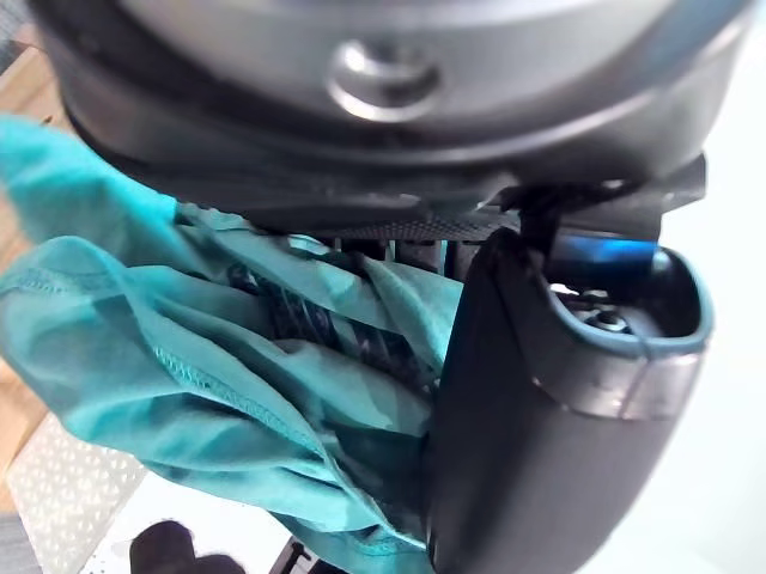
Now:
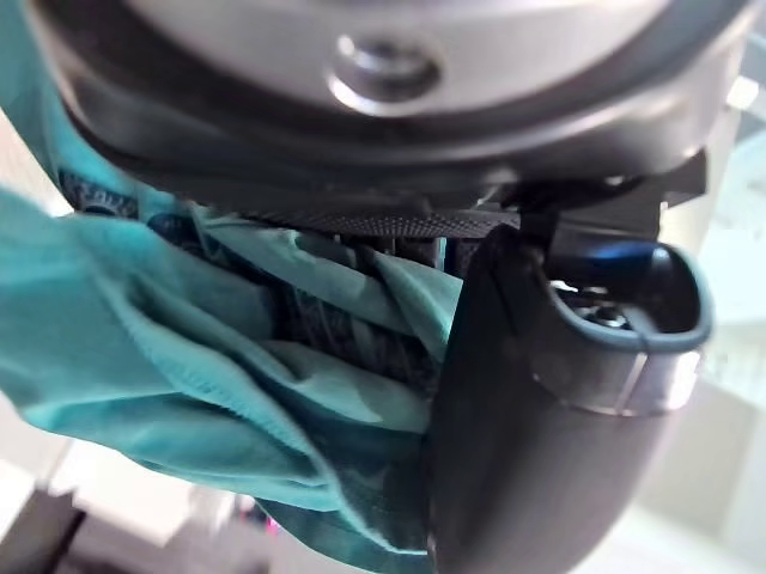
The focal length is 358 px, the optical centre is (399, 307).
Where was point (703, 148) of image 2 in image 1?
on the gripper
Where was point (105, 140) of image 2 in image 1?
on the gripper
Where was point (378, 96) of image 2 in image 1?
moved
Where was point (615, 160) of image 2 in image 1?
on the gripper
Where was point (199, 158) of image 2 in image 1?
on the gripper
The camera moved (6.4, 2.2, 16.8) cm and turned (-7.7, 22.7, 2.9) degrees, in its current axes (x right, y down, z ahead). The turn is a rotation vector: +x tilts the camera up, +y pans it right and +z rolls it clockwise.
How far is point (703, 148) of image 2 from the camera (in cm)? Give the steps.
Match in image 1: it moves with the camera, so can't triangulate
Depth by eye ≈ 5.3 cm
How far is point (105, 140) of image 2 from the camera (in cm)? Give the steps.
Match in image 1: it moves with the camera, so can't triangulate
Depth by eye ≈ 5.0 cm
